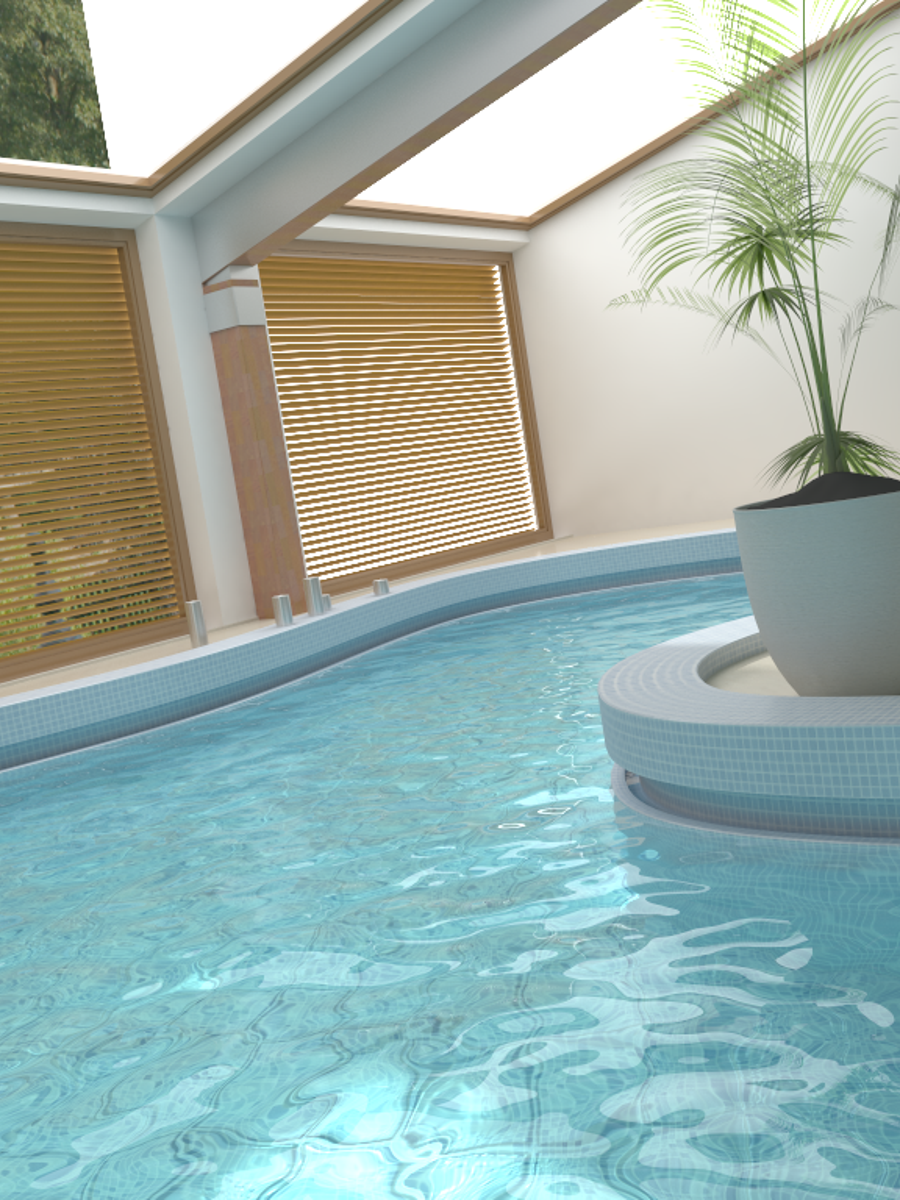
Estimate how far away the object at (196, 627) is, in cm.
906.7
